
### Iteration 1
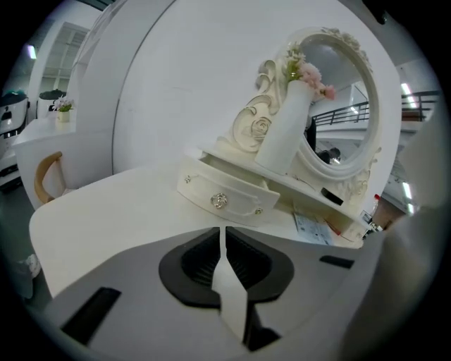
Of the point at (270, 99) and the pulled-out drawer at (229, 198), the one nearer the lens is the pulled-out drawer at (229, 198).
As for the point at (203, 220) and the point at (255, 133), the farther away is the point at (255, 133).
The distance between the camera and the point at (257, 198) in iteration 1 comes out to 16.0 cm.
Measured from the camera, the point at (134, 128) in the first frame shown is 39.5 cm away.

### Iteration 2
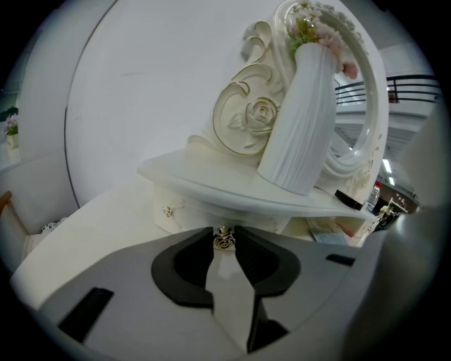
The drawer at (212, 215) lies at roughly 10.4 cm from the camera.
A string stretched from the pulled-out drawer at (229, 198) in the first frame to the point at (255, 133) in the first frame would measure 22.6 cm.
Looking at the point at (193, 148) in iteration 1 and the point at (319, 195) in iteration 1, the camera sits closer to the point at (319, 195) in iteration 1.
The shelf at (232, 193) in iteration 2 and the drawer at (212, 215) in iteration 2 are 3.9 cm apart.
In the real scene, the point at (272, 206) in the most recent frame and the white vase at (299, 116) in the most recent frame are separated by 11.5 cm, point to point.
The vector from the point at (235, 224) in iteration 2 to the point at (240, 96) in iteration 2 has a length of 20.3 cm.
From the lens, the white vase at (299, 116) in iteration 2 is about 10.4 cm away.
